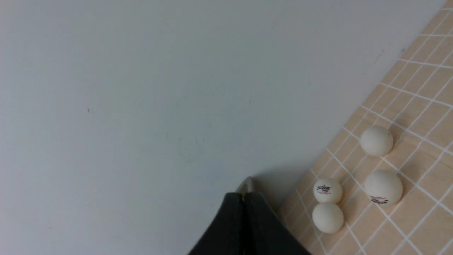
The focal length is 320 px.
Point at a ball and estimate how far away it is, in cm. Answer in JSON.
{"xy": [327, 218], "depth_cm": 41.6}
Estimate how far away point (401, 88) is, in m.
0.487
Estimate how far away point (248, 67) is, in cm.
55.4
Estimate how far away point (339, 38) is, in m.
0.538
